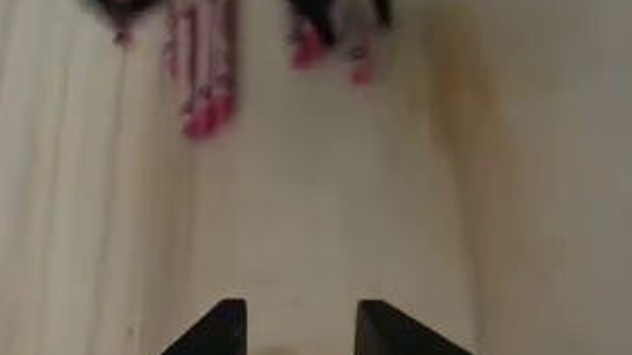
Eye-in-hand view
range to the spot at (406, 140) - 11.0 in.
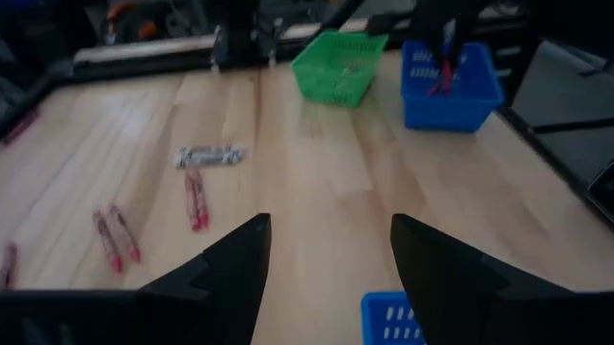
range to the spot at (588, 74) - 80.1 in.
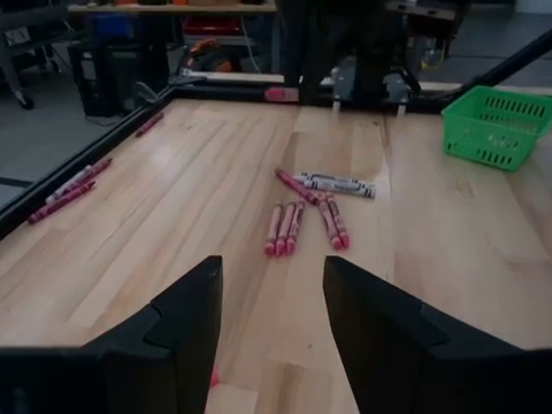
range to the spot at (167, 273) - 12.8 in.
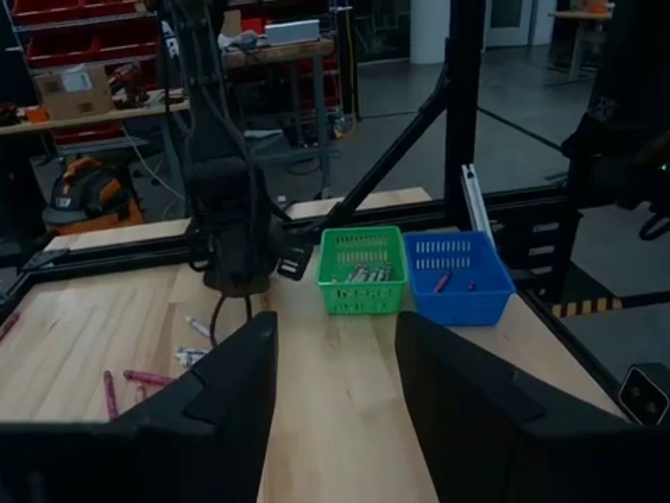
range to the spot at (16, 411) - 18.7 in.
